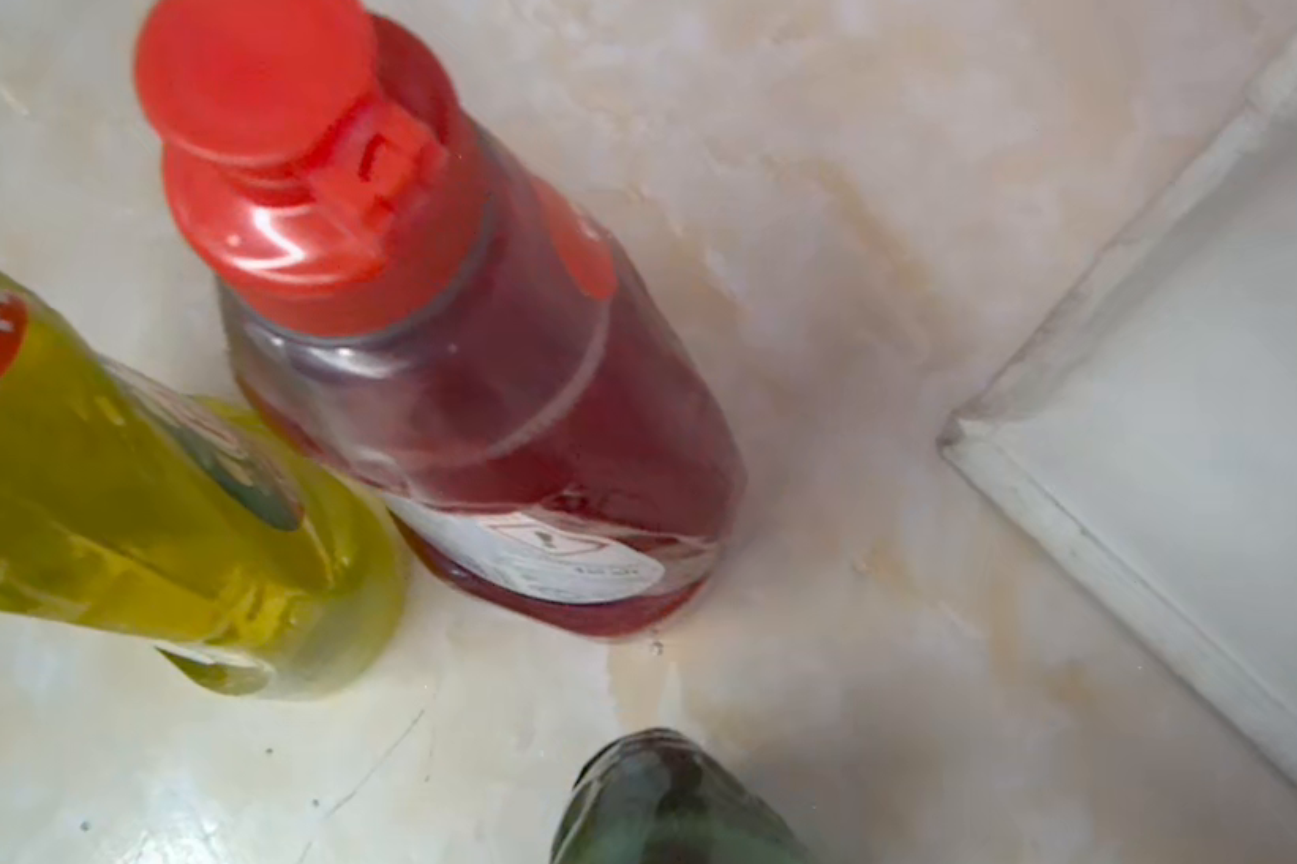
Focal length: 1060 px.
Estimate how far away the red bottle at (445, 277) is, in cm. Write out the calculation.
Real span ~ 4.2 cm
Opposite edges: (286, 432), (544, 183)
Apparent span = sqrt((544 - 286)**2 + (432 - 183)**2) = 359 px
Depth = focal length * real span / apparent span = 1060 * 4.2 / 359 = 12.4 cm
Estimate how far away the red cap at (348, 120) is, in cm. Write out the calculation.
Real span ~ 2.8 cm
Opposite edges: (169, 202), (446, 76)
Apparent span = sqrt((446 - 169)**2 + (202 - 76)**2) = 304 px
Depth = focal length * real span / apparent span = 1060 * 2.8 / 304 = 9.8 cm
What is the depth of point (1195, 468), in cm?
23.5
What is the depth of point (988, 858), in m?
0.267
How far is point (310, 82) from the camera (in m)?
0.091
